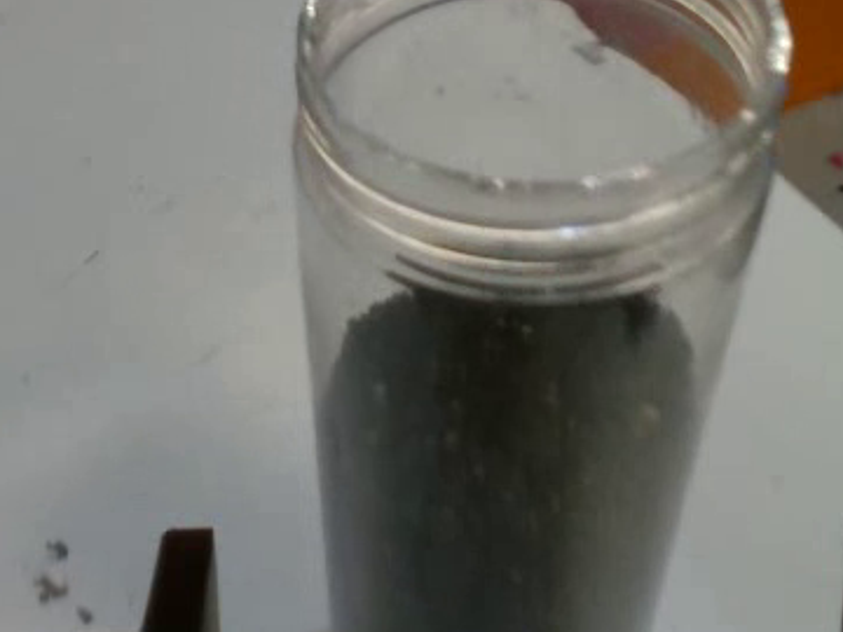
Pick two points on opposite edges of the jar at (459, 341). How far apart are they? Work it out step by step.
Real size ~ 6.1 cm
Edges: (308, 337), (725, 349)
Size in pixels = sqrt((725 - 308)**2 + (349 - 337)**2) = 417 px
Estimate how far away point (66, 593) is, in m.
0.343
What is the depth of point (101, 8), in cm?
49.8
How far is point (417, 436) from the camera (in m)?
0.207
